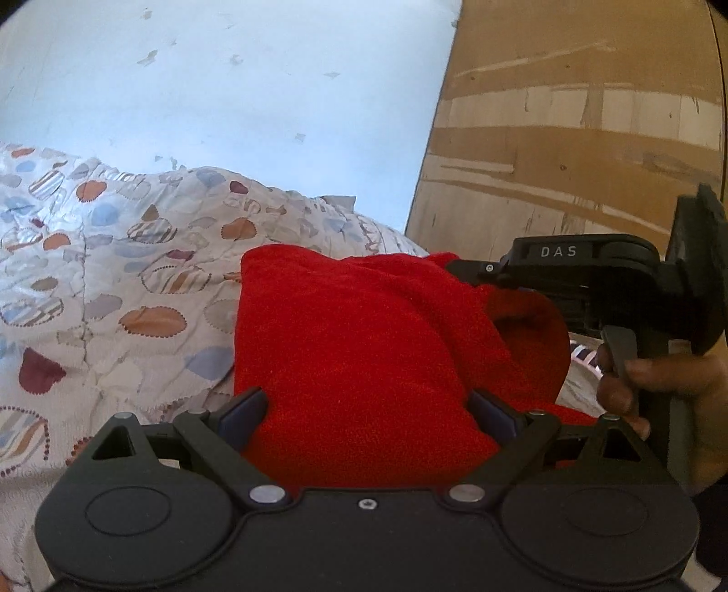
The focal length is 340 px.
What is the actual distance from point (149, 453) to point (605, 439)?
120 millimetres

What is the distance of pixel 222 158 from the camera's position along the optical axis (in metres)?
1.247

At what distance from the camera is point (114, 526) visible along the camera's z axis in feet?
0.129

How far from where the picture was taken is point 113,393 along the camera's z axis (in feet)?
0.568

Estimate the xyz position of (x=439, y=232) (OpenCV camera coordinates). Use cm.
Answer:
(30.7, -35.9, 143.0)

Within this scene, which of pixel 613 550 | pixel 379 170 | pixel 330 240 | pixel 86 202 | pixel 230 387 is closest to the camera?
pixel 613 550

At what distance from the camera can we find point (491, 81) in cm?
110.4

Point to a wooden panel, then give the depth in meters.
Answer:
(569, 137), 0.806 meters

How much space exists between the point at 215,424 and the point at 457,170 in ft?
4.757

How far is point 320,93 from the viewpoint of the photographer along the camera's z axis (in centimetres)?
127.5

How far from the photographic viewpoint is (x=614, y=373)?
0.154m

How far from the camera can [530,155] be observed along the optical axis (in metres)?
0.961

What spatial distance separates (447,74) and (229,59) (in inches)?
41.41

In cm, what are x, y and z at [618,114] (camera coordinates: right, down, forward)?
(70.1, -56.1, 63.2)

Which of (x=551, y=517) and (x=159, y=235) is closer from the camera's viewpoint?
(x=551, y=517)

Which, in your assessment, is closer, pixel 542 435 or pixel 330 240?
pixel 542 435

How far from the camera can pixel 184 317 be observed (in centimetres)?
28.6

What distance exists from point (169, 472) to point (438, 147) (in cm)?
166.3

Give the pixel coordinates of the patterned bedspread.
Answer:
(114, 273)

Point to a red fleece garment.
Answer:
[364,342]
